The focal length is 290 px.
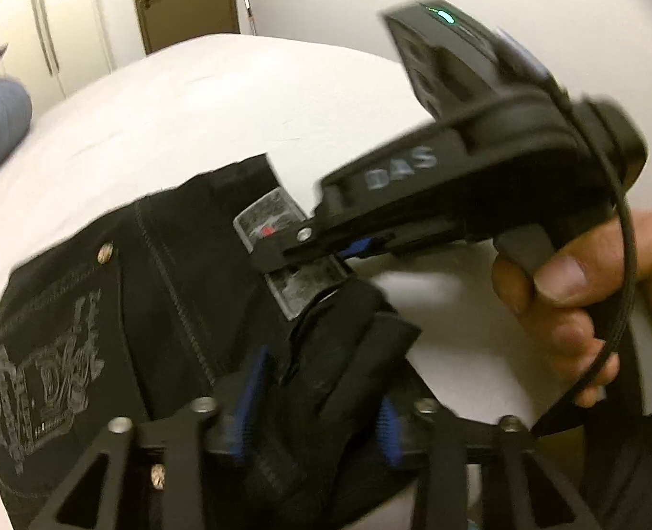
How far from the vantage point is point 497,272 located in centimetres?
10.4

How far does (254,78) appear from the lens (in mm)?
412

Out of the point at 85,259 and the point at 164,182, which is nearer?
the point at 85,259

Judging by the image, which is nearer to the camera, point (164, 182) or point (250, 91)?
point (164, 182)

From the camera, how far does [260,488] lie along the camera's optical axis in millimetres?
91

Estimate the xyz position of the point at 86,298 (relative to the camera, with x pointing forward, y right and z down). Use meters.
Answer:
(0.146, -0.157, 0.021)

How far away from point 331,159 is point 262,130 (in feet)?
0.315

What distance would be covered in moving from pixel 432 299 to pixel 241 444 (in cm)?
12.8

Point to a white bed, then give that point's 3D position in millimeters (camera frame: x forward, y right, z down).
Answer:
[171,110], at (356, -230, -235)

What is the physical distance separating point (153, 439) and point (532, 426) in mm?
169

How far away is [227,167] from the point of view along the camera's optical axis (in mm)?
199

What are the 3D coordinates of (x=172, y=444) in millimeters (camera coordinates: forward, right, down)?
(58, -39, 46)

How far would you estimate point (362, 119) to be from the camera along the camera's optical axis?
0.295 m

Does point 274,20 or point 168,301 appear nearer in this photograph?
point 168,301

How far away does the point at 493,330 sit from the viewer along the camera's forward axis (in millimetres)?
146

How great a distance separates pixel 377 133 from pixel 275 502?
0.304 metres

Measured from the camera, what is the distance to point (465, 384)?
0.129 metres

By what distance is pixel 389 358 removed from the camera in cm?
9.5
